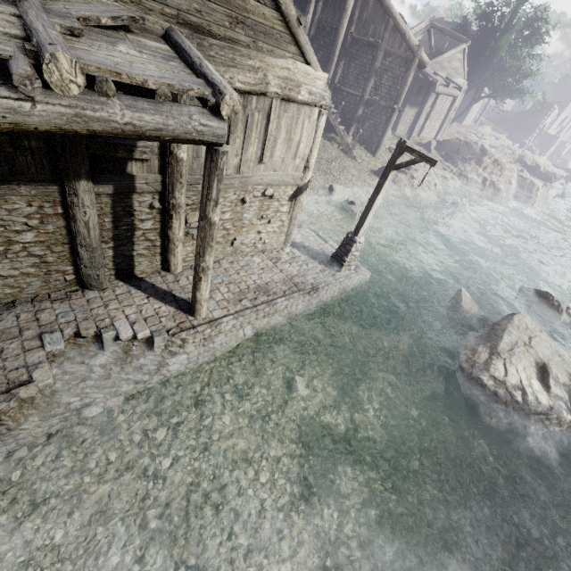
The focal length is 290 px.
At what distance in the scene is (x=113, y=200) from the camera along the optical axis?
6.70 meters

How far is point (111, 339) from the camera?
6891 millimetres

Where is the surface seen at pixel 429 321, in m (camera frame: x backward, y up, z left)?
(-12.40, -1.57, -6.26)

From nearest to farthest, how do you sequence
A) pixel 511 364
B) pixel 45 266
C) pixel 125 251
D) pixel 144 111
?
pixel 144 111 < pixel 45 266 < pixel 125 251 < pixel 511 364

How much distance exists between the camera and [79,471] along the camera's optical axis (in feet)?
19.1

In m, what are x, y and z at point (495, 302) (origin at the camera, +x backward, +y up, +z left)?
(-15.15, -0.88, -11.15)

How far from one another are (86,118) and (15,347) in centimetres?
511

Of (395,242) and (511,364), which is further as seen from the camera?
(395,242)

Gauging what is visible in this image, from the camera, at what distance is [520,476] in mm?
8172

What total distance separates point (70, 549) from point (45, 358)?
3.48 metres

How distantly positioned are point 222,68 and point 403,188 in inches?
720

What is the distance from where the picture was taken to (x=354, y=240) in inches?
436

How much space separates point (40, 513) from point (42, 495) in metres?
0.29

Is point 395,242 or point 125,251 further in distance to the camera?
point 395,242

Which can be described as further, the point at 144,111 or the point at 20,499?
the point at 20,499

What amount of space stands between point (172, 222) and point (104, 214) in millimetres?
1569

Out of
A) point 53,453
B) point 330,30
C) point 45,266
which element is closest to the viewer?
point 53,453

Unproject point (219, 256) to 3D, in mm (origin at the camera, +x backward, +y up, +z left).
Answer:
(-10180, 1034, 2338)

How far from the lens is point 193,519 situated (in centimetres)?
573

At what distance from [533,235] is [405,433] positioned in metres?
25.7

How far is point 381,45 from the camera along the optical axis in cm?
1903

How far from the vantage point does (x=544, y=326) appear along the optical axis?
1382 cm

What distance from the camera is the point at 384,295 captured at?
1279 cm
